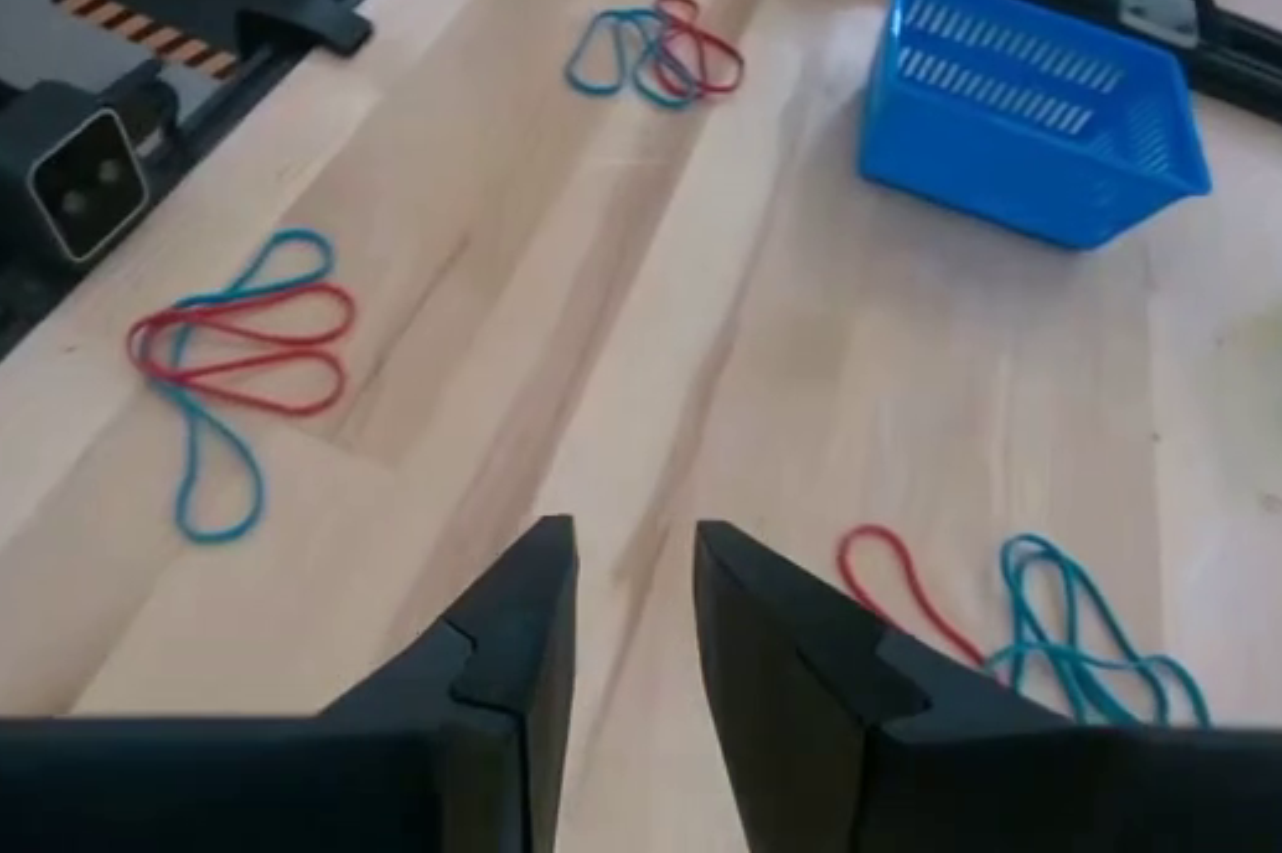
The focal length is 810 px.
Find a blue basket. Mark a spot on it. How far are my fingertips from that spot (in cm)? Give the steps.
Where the fingertips would meet: pixel (639, 546), depth ≈ 10.9 cm
Blue basket: pixel (1012, 83), depth ≈ 43.4 cm
Ahead = object depth - fingertip depth = 43.4 - 10.9 = 32.5 cm
Right of the fingertips ≈ 23.6 cm
Down from the fingertips ≈ -19.6 cm
Total distance = √(ahead² + right² + down²) = √(32.5² + 23.6² + (-19.6)²) = 44.7 cm
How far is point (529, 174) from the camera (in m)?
0.36
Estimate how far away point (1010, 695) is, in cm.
6.3
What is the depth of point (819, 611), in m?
0.08
